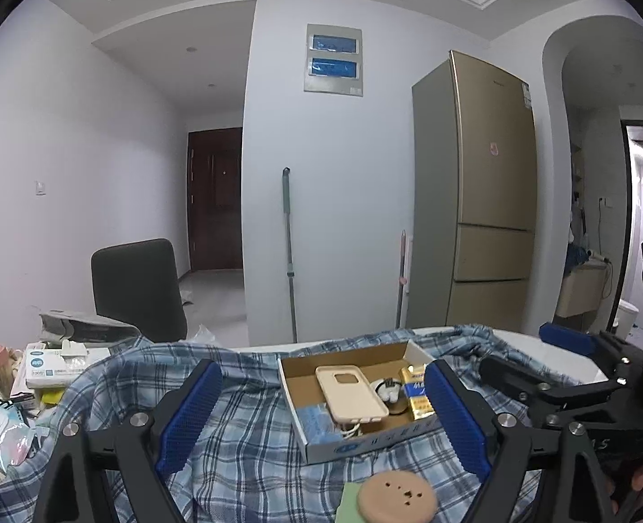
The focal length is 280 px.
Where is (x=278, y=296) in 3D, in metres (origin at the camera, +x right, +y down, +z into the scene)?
(-0.236, 0.190, 1.508)

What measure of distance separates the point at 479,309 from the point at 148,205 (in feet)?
10.292

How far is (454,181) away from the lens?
1.068 metres

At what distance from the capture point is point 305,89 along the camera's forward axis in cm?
131.2

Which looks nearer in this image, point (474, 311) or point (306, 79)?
point (474, 311)

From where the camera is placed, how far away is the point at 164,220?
3.014 metres

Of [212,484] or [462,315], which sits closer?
[212,484]

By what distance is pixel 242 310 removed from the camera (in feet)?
8.832

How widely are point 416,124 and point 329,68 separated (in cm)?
58.7

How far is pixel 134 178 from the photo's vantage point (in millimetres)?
2204

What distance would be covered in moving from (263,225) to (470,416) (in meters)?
1.425

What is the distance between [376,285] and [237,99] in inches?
124.44

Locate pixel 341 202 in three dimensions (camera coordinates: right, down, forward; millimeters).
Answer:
(108, -320, 1464)

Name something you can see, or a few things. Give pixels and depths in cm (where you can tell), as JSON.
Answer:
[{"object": "tissue box", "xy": [51, 369]}, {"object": "mop handle", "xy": [289, 252], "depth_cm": 145.0}, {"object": "plaid shirt", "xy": [243, 436], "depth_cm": 28.8}, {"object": "dark chair", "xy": [137, 290], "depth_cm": 86.3}, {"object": "gold fridge", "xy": [481, 197], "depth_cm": 102.6}]

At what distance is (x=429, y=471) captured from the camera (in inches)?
8.99

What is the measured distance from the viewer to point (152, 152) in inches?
99.87

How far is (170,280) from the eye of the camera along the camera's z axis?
3.213 ft

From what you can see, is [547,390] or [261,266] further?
[261,266]
